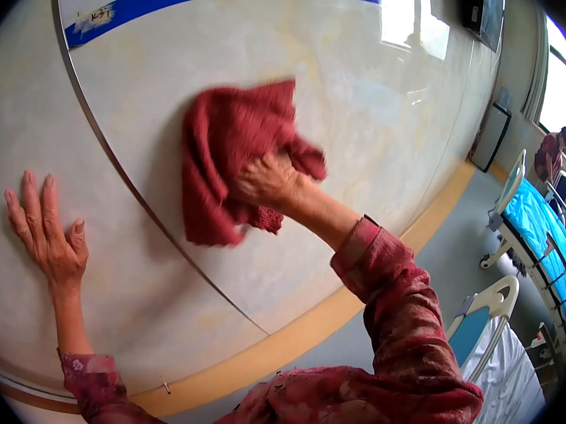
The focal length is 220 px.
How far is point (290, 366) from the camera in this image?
39.71 inches

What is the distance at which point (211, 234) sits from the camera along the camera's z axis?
0.776ft

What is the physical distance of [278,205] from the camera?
0.871 ft

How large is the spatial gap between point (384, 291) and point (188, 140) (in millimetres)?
278

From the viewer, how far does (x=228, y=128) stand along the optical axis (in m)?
0.194

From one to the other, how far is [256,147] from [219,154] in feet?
0.129

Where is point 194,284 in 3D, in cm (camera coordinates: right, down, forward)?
(-16.2, 13.5, 36.3)

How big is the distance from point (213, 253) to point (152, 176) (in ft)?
0.567

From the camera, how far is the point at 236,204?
0.300m

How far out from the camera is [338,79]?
25.3cm

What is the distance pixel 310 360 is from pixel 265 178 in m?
1.200

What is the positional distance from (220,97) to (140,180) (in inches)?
4.81

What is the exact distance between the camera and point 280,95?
0.203 metres

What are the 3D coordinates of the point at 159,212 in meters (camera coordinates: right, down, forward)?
(-0.152, 0.001, 0.237)

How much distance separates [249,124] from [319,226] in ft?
0.490

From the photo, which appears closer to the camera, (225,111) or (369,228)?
(225,111)

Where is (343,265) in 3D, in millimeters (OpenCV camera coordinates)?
(84, 74, 287)

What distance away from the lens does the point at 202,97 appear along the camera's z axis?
170mm

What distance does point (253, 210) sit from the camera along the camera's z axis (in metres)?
0.328
